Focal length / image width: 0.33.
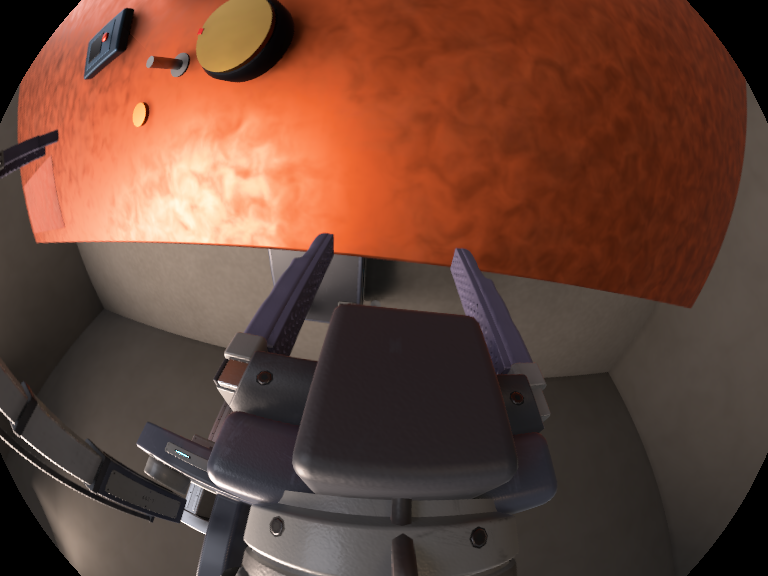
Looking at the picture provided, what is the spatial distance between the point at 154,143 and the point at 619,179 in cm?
103.3

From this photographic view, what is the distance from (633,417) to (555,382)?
3.902ft

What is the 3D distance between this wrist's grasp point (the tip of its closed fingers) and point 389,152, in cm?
28.5

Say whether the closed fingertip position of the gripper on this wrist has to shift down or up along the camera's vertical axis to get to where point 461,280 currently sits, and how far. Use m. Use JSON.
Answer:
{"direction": "down", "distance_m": 0.020}

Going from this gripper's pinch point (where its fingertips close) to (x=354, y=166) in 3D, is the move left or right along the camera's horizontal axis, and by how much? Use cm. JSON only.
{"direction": "left", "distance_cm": 5.6}

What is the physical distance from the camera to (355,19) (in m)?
0.235

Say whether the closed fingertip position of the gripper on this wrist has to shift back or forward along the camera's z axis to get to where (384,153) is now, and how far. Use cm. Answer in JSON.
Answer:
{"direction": "forward", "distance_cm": 20.7}

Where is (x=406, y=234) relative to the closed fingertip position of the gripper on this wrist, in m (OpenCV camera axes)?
(0.035, -0.074, 0.288)

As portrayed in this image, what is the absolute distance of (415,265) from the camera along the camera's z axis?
1.453 m

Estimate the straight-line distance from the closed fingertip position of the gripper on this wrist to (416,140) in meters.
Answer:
0.292

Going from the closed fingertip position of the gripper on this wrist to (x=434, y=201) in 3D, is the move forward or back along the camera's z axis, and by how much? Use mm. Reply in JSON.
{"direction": "forward", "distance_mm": 250}

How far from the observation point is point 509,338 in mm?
92

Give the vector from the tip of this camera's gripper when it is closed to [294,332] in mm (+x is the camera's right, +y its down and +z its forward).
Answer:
(-44, 43, -67)

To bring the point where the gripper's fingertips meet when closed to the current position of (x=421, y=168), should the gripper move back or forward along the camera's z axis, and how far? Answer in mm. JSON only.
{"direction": "forward", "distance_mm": 218}

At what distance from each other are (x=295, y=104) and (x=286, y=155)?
0.094 m

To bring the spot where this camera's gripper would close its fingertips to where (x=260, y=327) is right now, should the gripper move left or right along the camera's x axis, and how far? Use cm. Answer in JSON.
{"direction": "left", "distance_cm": 5.2}

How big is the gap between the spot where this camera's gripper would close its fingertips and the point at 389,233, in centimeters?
29.8

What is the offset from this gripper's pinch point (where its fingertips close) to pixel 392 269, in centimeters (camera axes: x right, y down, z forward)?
(4.3, -8.4, 130.9)

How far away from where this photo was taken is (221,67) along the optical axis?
0.223 metres

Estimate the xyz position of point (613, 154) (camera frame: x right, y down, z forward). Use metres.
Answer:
(0.472, -0.275, 0.310)
